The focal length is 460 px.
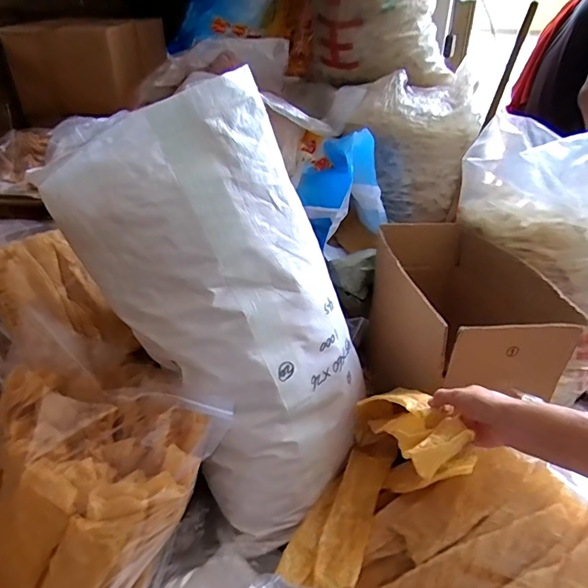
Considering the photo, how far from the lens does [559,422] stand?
18.11 inches

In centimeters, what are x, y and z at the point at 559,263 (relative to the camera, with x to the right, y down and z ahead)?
(55.2, -6.3, 96.2)

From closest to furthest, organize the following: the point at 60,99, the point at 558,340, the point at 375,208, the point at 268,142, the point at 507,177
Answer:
1. the point at 268,142
2. the point at 558,340
3. the point at 507,177
4. the point at 375,208
5. the point at 60,99

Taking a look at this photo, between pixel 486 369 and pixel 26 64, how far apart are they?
1.523m

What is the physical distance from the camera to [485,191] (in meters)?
1.048

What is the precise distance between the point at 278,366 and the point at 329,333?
10.1cm

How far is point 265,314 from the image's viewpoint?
0.635m

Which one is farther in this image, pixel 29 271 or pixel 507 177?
pixel 507 177

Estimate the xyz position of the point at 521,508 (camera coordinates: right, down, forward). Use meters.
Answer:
(0.313, 0.296, 0.638)

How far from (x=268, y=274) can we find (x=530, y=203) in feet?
2.104

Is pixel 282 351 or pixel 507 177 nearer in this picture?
pixel 282 351

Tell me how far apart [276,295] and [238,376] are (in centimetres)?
12.5

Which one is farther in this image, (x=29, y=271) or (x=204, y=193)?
(x=29, y=271)

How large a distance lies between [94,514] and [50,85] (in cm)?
136.6

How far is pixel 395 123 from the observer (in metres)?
1.178

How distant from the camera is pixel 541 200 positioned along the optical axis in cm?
95.1

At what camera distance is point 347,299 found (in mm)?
1077

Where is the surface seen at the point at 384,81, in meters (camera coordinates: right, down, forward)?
(0.249, -0.583, 1.271)

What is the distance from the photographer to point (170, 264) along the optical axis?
0.583 meters

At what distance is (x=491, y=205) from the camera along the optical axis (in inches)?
38.74

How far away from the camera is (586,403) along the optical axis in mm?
1078

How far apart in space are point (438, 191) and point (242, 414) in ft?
2.563

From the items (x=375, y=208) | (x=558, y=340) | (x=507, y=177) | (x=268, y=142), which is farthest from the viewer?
(x=375, y=208)
